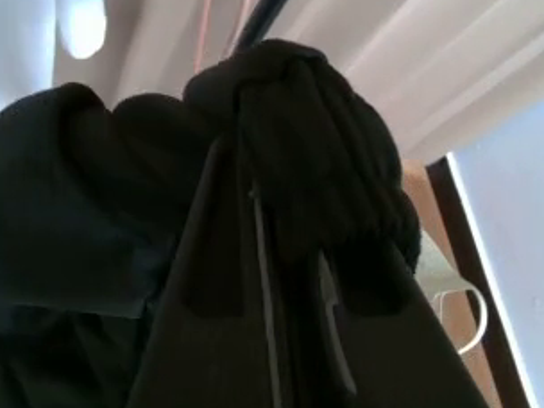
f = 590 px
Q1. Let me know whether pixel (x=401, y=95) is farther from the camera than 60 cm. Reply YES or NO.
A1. YES.

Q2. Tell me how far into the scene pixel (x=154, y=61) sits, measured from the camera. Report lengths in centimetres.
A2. 87.6

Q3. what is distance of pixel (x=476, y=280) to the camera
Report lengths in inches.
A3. 64.7

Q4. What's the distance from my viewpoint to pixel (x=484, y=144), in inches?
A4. 61.9

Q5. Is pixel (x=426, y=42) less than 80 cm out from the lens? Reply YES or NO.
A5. NO.

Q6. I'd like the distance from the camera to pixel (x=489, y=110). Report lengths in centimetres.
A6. 144.3

